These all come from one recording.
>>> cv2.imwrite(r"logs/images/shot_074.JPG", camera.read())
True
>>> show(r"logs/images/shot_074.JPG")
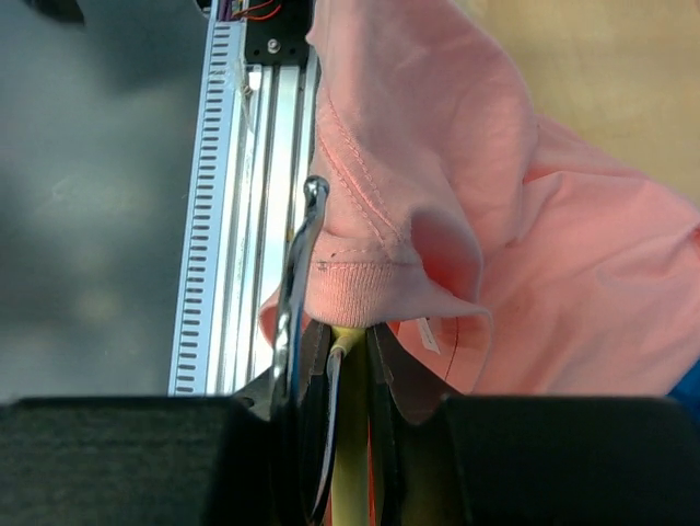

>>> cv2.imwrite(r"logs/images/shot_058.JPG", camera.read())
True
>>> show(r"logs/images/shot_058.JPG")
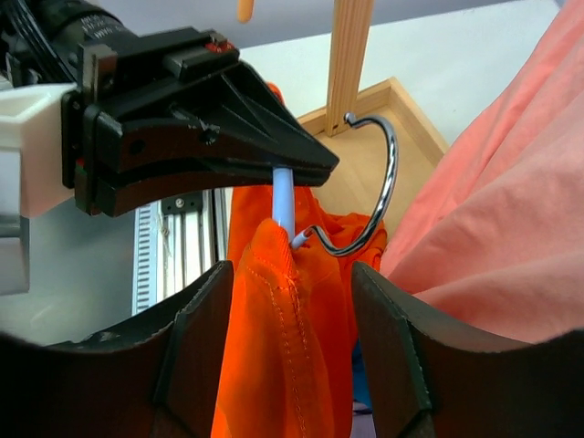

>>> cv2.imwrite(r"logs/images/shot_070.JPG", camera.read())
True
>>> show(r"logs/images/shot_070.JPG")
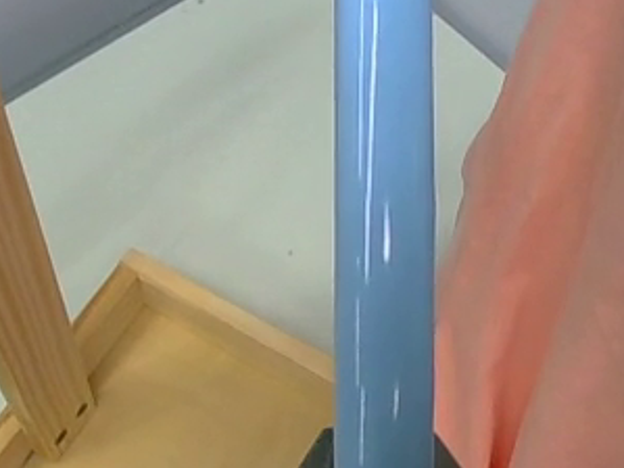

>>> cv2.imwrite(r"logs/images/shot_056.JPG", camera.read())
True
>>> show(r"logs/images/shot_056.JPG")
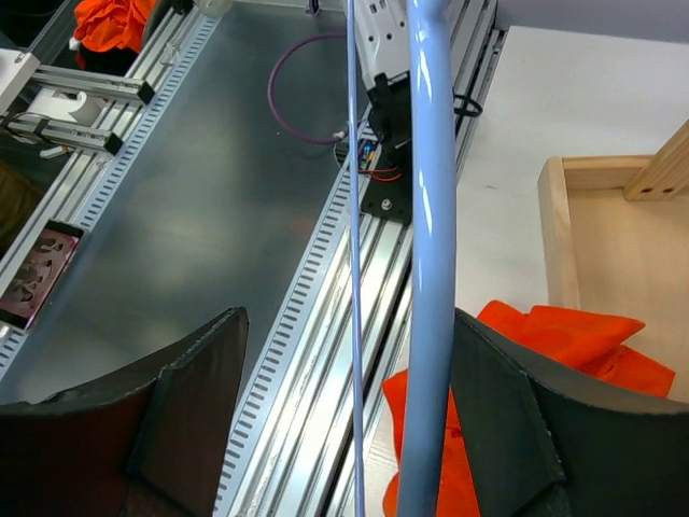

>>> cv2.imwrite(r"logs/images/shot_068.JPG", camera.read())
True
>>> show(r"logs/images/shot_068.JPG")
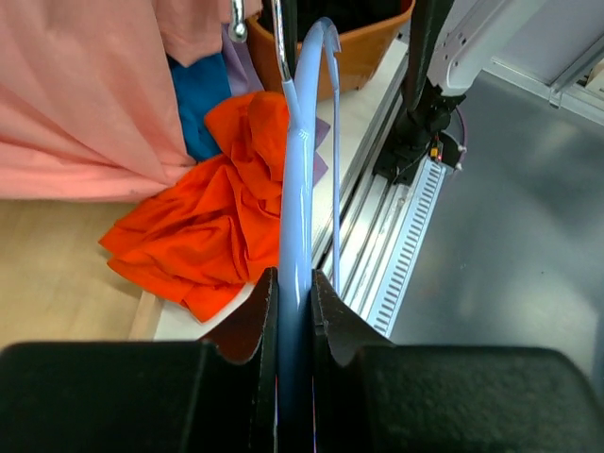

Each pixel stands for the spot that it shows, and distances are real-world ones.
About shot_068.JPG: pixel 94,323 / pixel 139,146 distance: 23.8 centimetres
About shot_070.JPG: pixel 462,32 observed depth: 79.0 centimetres
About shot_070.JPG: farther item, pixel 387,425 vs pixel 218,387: Pixel 218,387
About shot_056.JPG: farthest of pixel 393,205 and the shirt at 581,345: Pixel 393,205
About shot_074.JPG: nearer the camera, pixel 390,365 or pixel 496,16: Pixel 390,365
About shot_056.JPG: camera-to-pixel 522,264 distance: 49.2 centimetres
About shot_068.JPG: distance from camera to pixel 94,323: 46.9 centimetres
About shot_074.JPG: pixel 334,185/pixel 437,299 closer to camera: Pixel 334,185
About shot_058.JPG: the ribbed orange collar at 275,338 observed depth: 14.1 centimetres
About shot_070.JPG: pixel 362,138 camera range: 9.1 centimetres
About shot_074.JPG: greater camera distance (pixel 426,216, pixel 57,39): Pixel 57,39
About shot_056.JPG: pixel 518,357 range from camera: 9.7 centimetres
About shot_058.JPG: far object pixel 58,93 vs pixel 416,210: Pixel 416,210
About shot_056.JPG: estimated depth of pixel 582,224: 49.2 centimetres
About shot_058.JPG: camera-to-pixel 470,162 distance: 39.6 centimetres
